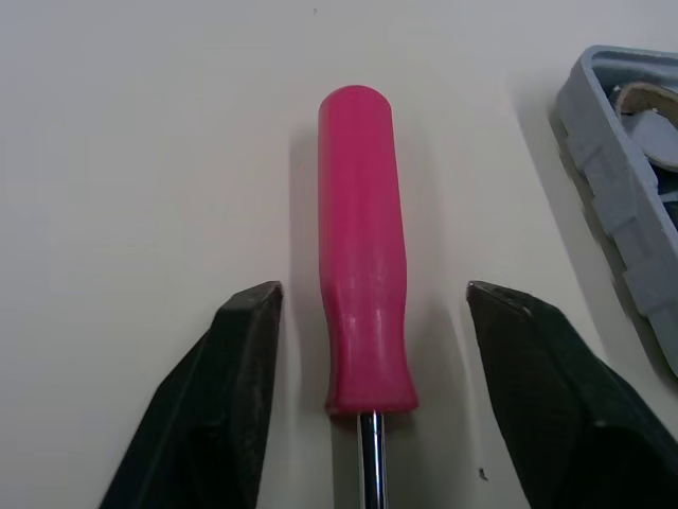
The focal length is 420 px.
Question: Give me the depth of the pink screwdriver at [359, 244].
Answer: I'd estimate 94 mm.

Question: The surface at [311, 234] — depth?
Answer: Approximately 113 mm.

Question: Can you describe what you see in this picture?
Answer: A tool with a pink handle and a metal shaft lies on a pale surface between my two dark gripper fingers, with part of a grey plastic container holding some items at the right edge.

Question: Which sits closer to the camera, the surface at [458, 146] or the surface at [640, 199], in this frame?
Answer: The surface at [640, 199] is nearer the lens.

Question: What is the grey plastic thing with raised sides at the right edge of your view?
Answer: A container holding some items

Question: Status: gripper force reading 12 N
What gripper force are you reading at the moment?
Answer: 12 N

Question: Does the surface at [399, 278] appear deeper in the image than the surface at [548, 110]?
Answer: no

